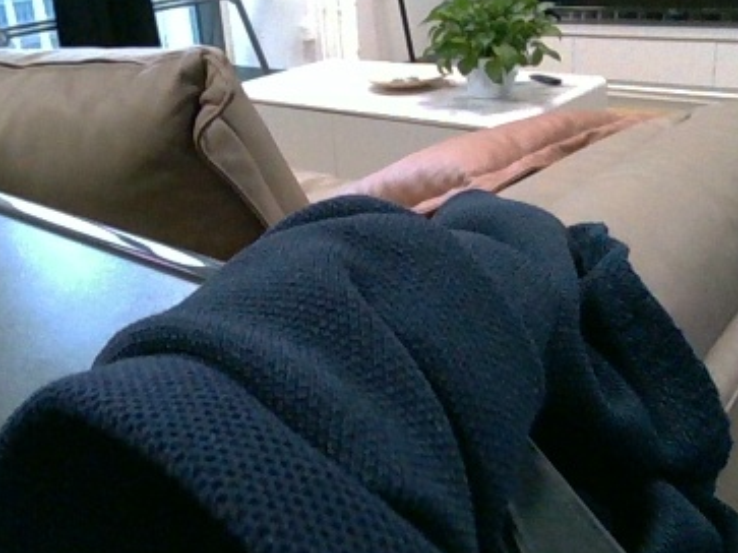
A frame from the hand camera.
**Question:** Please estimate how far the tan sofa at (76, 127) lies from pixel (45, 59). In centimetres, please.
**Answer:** They're about 12.3 centimetres apart.

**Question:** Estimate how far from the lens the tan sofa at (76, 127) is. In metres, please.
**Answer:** Approximately 0.694 metres.

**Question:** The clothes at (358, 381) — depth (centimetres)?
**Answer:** It's 6.8 centimetres away.

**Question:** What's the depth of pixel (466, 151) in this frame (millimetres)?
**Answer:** It's roughly 1095 millimetres from the lens.

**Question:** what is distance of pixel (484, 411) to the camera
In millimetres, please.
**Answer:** Roughly 74 millimetres from the viewpoint.

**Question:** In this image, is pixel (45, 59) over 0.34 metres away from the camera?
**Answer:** yep

